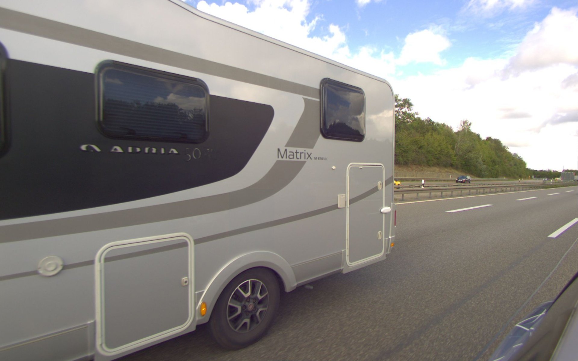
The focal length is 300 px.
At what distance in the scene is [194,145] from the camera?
2.26m

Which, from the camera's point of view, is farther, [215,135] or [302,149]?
[302,149]

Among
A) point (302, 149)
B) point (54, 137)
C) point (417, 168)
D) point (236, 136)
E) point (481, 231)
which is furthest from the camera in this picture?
point (417, 168)

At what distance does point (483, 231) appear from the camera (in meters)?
8.12

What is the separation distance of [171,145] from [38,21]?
0.94 metres

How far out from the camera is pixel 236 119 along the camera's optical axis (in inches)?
100

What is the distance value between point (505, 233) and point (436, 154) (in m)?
66.2

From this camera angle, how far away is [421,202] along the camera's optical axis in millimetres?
16929

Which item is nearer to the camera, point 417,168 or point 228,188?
point 228,188

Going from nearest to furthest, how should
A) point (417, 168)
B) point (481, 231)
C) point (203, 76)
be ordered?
point (203, 76) → point (481, 231) → point (417, 168)

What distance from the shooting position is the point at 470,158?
79160 millimetres

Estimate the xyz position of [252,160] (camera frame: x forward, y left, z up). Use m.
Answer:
(2.58, 0.28, 0.14)

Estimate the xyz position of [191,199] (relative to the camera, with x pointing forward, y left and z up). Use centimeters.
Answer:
(216, 67, -16)

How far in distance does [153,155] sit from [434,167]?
71.5m

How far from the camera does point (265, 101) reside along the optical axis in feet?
8.83

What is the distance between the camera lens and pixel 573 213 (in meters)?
12.4

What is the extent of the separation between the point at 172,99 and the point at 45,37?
0.72m

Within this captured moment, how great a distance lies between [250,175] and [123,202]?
989 mm

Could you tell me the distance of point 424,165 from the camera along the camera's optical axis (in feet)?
201

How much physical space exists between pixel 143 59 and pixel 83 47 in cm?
33

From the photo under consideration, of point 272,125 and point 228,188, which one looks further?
point 272,125

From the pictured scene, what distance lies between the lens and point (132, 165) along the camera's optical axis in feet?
6.62

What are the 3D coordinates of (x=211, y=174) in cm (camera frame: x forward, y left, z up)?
(232, 58, 2)
